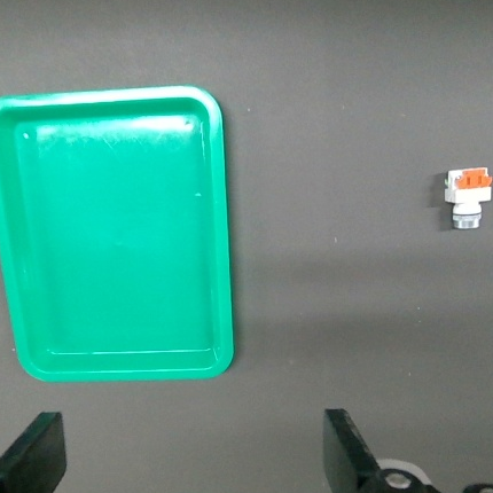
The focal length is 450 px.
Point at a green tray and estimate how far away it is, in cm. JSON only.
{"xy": [107, 180], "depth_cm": 51.1}
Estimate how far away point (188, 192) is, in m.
0.509
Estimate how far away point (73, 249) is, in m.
0.533
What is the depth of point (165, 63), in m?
0.478
